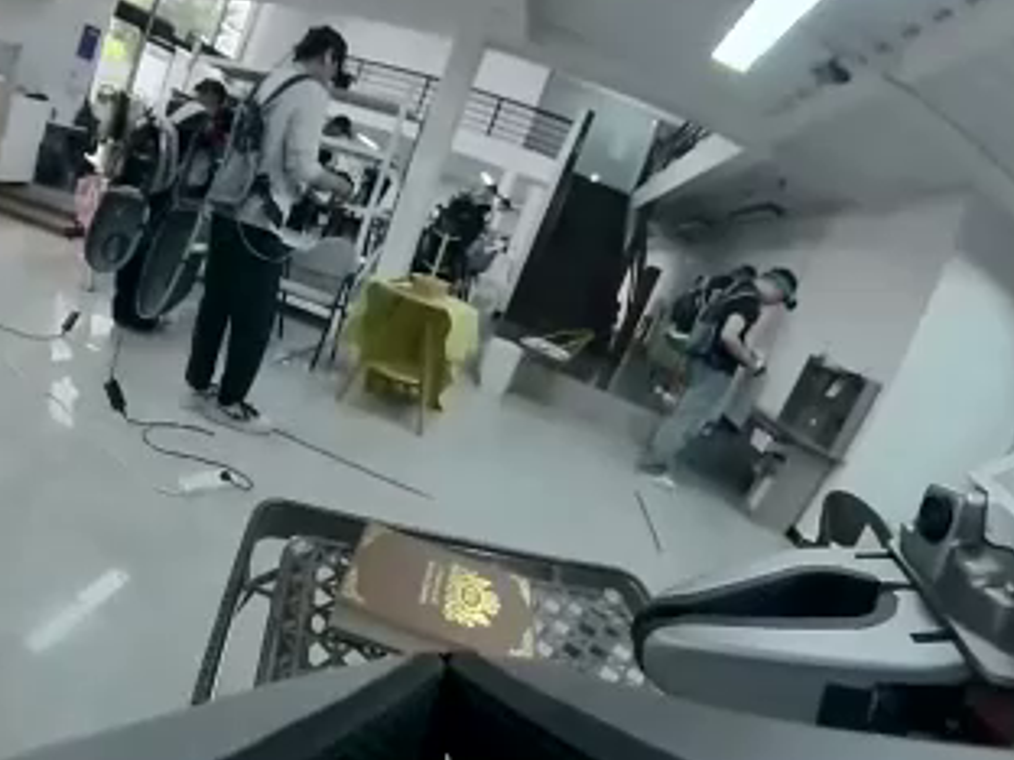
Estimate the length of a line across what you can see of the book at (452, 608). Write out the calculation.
Physical size: about 21.3 cm
Endpoints: (346, 575), (533, 633)
Size in pixels = sqrt((533 - 346)^2 + (633 - 575)^2) = 196 px
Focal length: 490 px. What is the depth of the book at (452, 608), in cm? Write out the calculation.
Depth = focal length * physical size / size in pixels = 490 * 21.3 / 196 = 53.2 cm
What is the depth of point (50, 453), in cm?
140.7
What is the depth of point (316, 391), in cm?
261.4
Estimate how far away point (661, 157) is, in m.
4.498
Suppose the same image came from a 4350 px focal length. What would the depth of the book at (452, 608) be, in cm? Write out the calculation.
Depth = focal length * physical size / size in pixels = 4350 * 21.3 / 196 = 472.7 cm
